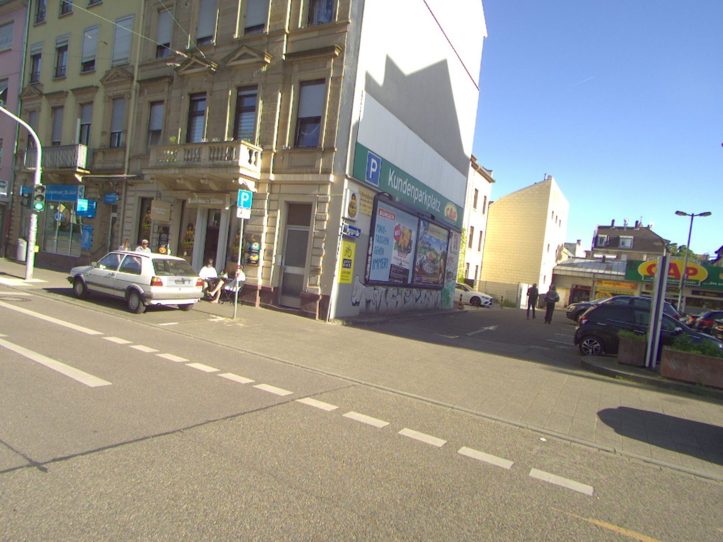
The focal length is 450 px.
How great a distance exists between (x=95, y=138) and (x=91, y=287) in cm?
1067

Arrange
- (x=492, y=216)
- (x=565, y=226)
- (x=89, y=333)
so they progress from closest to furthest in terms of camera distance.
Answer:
1. (x=89, y=333)
2. (x=492, y=216)
3. (x=565, y=226)

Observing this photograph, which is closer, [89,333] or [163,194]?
[89,333]

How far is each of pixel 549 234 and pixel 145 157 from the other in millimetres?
39416

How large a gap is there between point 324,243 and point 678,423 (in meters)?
9.22

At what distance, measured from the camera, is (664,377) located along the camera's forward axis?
9.30 meters

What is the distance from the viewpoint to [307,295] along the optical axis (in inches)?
521

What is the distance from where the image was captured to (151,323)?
978 cm

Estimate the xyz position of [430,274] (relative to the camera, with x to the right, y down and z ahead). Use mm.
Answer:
(3025, 152, 19621)

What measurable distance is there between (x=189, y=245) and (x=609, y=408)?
1420 cm

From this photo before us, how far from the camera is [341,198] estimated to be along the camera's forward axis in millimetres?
12991

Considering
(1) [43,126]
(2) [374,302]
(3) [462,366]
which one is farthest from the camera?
(1) [43,126]

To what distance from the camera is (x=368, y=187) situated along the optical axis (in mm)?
14010

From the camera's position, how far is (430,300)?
20.0m

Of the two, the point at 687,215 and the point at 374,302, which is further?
the point at 687,215

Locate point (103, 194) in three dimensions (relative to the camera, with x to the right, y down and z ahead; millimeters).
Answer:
(-11083, -3158, 18940)

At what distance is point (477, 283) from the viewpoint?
38.1 metres

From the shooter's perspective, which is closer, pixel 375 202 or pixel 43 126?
pixel 375 202

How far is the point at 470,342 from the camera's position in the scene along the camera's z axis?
12.6 meters

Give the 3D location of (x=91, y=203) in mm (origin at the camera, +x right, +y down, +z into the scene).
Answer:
(-11502, -2747, 18736)

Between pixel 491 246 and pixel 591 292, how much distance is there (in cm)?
1326

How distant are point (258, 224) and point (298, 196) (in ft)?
5.40

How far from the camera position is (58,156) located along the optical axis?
1936 centimetres
